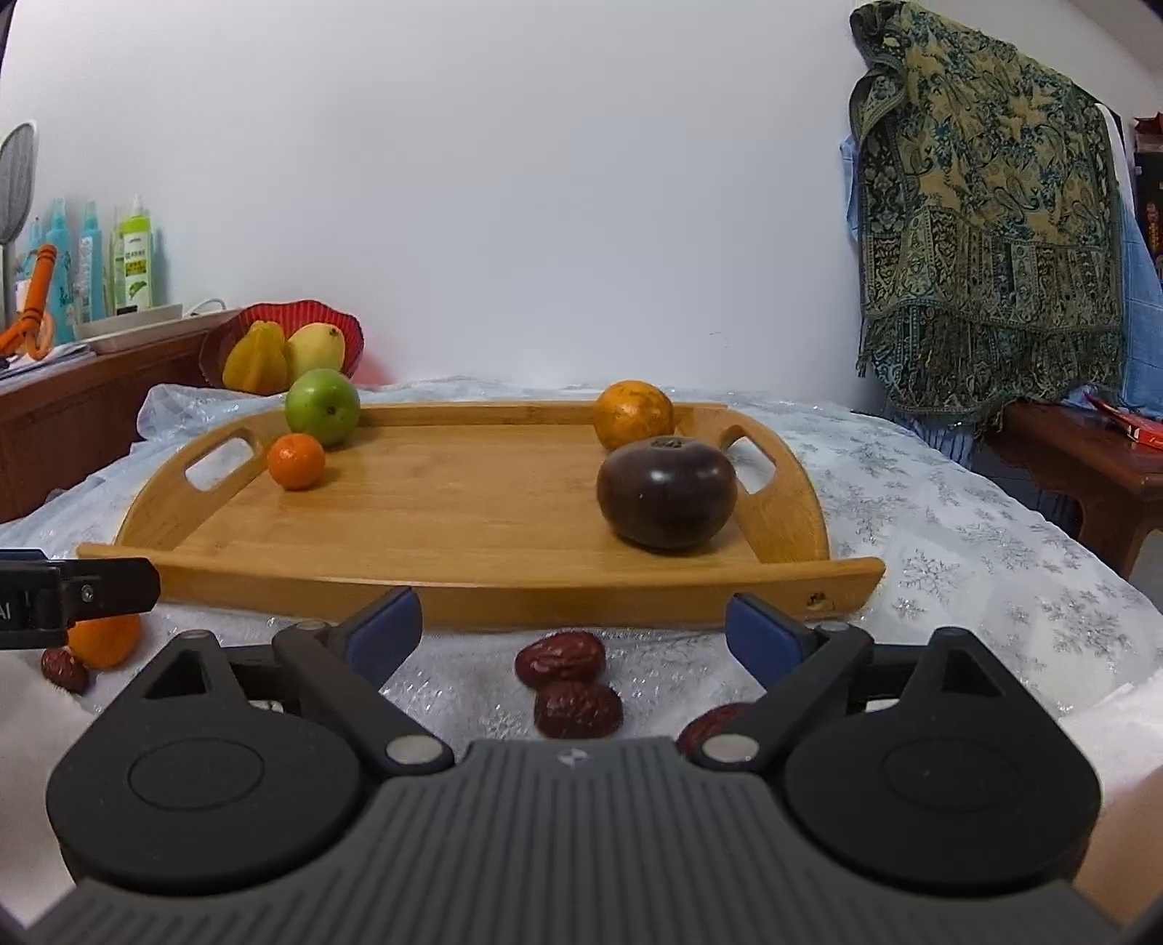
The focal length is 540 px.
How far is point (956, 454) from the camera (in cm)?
60.3
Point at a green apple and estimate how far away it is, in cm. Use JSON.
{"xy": [320, 401], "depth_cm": 34.9}
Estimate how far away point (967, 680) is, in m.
0.069
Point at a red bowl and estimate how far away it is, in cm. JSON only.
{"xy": [216, 359], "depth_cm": 55.7}
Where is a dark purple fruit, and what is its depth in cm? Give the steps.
Pixel: (664, 490)
Edges: (597, 493), (736, 493)
Apparent span = 736 - 597 = 139 px
True span ≈ 6.3 cm
Depth = focal length × true span / apparent span = 540 × 6.3 / 139 = 24.5 cm
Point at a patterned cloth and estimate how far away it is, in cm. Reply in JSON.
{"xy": [991, 280], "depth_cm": 57.3}
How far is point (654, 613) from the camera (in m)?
0.195
